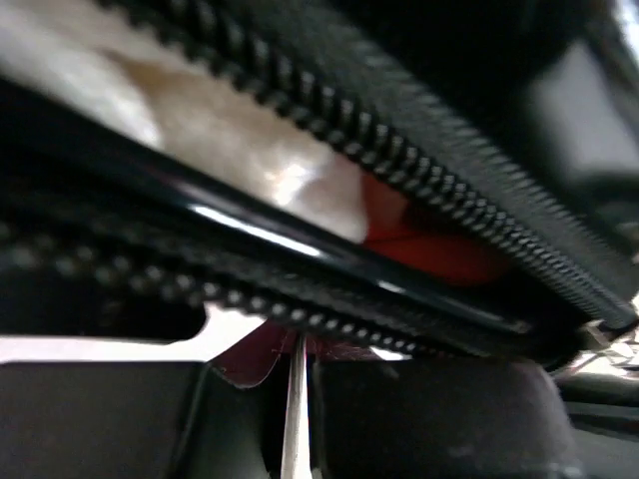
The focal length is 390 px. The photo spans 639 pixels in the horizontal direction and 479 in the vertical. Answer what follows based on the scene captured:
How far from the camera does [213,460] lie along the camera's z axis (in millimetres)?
44

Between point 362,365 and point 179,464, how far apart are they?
0.058 ft

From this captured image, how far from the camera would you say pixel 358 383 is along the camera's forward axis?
33 millimetres

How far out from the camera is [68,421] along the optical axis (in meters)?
0.031

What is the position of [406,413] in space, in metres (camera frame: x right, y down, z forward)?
(0.007, 0.014, 0.031)

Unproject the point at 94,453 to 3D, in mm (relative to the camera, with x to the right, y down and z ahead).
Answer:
(-17, 16, 30)

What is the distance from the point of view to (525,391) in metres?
0.032

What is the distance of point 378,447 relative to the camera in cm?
3.0

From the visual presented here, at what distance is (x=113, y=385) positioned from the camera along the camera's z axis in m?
0.033

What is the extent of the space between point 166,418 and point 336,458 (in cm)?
1.5

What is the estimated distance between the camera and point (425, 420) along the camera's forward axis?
31 millimetres

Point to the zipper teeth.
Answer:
[449,214]

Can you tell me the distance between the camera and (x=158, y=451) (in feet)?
0.099

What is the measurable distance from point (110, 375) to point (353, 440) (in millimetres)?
22

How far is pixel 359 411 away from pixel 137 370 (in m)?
0.020
